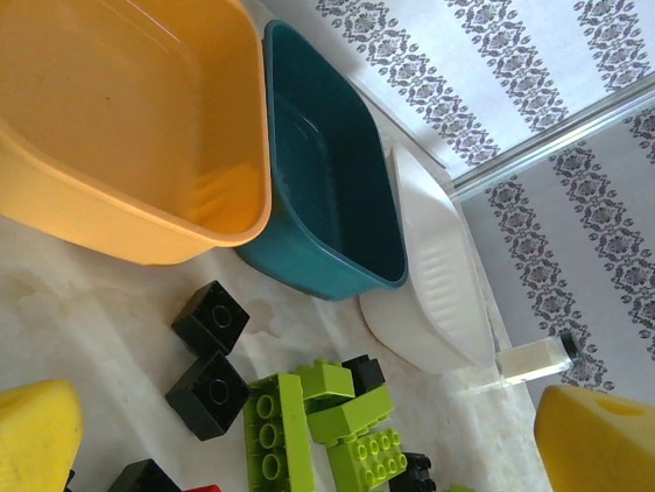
Find the depth of the point at [513, 170].
Answer:
37.1 inches
Work out how far the point at [501, 153] is from the camera's viewpoint.
Answer:
37.2 inches
How far does the camera sit from the point at [438, 459]?
Answer:
16.9 inches
Please give distance of the point at [381, 335] from the point at [15, 43].
Answer:
13.5 inches
From the camera, how far is the point at [15, 43]?
Answer:
9.7 inches
is the point at [263, 482] further away than 5 inches from cam
Answer:
Yes
The point at [381, 335] or the point at [409, 100], which one's closer?
Answer:
The point at [381, 335]
Checking: how far is the point at [409, 100] from the point at [263, 482]?
Answer:
26.3 inches
